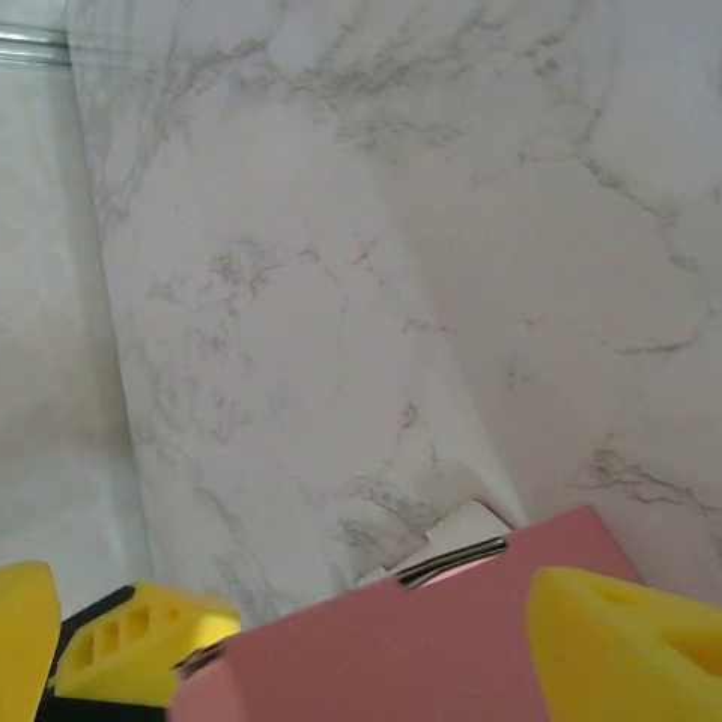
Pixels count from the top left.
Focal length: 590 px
How big is the gap between the gripper tips and the pink box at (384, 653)?
That's about 4.3 cm.

